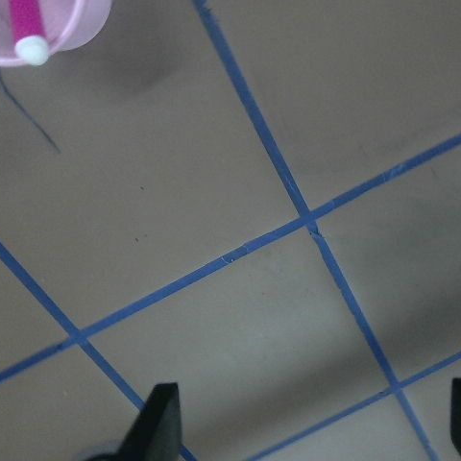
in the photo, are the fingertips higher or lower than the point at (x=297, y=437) higher
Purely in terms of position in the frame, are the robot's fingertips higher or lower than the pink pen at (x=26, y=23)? lower
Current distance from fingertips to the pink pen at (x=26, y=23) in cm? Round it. 23 cm
